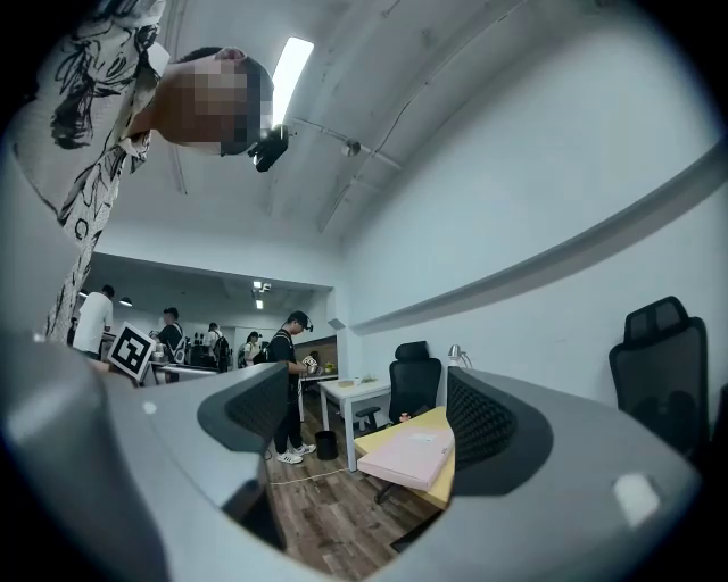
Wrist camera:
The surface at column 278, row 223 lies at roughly 98.6 inches from the camera.
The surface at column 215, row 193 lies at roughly 79.1 inches from the camera.
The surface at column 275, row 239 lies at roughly 95.2 inches from the camera.
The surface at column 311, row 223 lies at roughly 111.1 inches from the camera.
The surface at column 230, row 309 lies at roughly 197.1 inches from the camera.
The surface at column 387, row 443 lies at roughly 19.6 inches from the camera.
